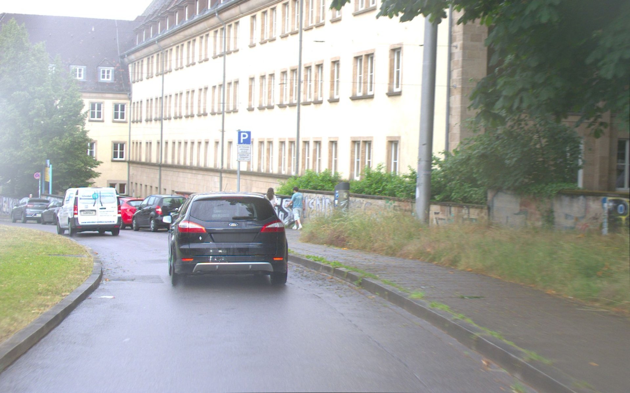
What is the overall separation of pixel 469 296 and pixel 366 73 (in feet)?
124

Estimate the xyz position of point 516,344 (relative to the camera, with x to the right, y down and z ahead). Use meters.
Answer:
(1.82, 1.34, 10.03)

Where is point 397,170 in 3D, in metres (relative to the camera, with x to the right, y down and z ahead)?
(3.58, -0.93, 47.65)

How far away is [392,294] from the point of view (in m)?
15.1

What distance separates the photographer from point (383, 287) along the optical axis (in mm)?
16169

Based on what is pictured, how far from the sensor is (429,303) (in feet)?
44.4

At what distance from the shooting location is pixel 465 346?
10.8 m

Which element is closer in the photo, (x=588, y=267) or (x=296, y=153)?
(x=588, y=267)

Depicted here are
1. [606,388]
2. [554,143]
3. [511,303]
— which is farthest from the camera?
[554,143]

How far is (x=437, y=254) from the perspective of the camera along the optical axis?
70.5 ft

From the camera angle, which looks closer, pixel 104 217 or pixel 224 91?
pixel 104 217

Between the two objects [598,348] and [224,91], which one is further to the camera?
[224,91]

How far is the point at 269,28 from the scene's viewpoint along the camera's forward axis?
66881 mm

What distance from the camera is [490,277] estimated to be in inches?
688

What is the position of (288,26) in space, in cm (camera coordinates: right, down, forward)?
(-136, -931, 6333)

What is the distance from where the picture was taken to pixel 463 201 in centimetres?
3655

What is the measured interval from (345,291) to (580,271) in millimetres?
3640

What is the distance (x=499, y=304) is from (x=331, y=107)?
43.0m

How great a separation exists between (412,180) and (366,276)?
24.9 meters

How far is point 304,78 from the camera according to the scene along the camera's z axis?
61.1 meters

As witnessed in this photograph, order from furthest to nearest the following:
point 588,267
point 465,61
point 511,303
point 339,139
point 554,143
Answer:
point 339,139, point 465,61, point 554,143, point 588,267, point 511,303

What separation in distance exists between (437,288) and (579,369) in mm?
6884

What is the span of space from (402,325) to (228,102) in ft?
214
